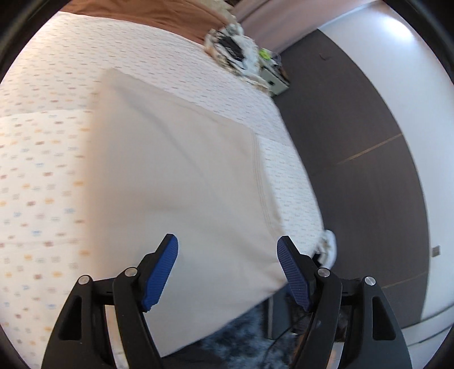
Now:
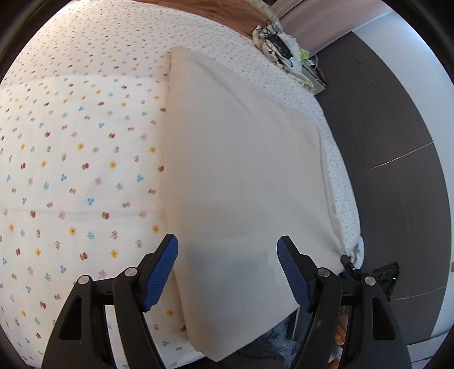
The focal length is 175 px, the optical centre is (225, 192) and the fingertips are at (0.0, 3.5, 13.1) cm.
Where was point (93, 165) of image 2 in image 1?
[36, 202]
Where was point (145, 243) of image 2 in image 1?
[81, 264]
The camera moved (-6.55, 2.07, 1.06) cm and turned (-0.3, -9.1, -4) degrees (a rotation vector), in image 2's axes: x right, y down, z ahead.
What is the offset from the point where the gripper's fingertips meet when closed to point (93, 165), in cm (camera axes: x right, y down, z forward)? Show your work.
In image 1: (36, 202)
Lens distortion: too large to triangulate
Depth by eye: about 12.3 cm
Right of the camera: about -11.8 cm
Down from the camera: about -2.4 cm
Offset = (right, down, depth) - fingertips = (-11.8, -2.4, 12.3) - (0.0, 3.5, 13.1) = (-11.8, -5.9, -0.8) cm
Would the fingertips close on that exact spot? no
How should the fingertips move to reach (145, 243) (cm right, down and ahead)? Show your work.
In image 1: (81, 264)
Lens distortion: too large to triangulate
Depth by eye: about 13.1 cm
Right of the camera: about -6.6 cm
Down from the camera: about 4.2 cm
Offset = (right, down, depth) - fingertips = (-6.6, 4.2, 13.1) - (0.0, 3.5, 13.1) = (-6.6, 0.7, 0.0) cm
Would the fingertips close on that exact spot? no
